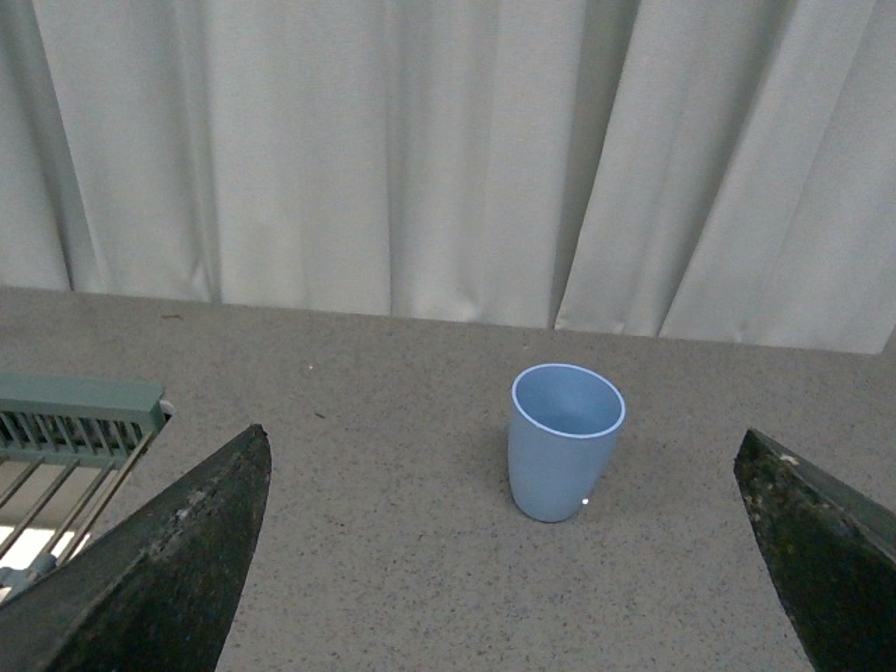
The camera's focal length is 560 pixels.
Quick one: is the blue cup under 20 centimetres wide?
yes
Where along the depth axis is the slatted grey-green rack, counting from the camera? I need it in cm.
48 centimetres
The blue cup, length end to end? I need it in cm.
12 centimetres
